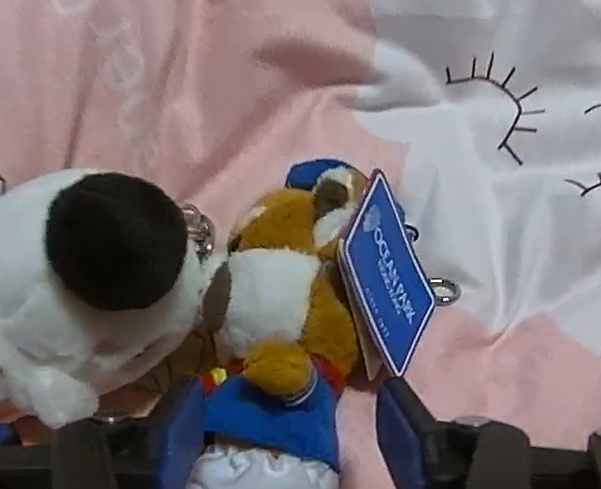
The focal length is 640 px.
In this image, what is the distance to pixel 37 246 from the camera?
173 millimetres

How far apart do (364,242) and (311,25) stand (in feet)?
0.375

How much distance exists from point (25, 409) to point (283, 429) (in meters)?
0.081

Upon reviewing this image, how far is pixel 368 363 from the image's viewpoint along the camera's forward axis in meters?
0.211

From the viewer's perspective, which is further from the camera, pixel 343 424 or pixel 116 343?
pixel 343 424

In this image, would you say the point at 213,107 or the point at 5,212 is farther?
the point at 213,107

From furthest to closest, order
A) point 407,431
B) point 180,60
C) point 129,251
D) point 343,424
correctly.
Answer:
point 180,60
point 343,424
point 129,251
point 407,431

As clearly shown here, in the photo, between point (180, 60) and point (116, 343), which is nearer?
point (116, 343)

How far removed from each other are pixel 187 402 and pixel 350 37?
19.8 centimetres

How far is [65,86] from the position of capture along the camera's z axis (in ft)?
0.741

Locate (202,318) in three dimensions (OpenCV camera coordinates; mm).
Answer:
(-31, 23, 206)

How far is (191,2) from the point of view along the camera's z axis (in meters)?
0.251

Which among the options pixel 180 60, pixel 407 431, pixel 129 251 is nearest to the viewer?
pixel 407 431

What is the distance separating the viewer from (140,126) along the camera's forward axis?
0.248 meters

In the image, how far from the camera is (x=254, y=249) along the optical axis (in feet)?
0.645

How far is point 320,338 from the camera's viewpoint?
0.620ft

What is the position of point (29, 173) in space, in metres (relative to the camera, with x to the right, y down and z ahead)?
(-0.099, -0.026, 0.223)

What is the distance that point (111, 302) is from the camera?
0.172 meters

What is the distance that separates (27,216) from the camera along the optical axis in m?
0.178

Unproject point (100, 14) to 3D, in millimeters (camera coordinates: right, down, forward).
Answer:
(-75, -87, 229)

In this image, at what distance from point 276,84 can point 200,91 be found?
3.1cm

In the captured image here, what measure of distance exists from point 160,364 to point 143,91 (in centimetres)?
10.6

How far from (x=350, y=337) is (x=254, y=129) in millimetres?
109
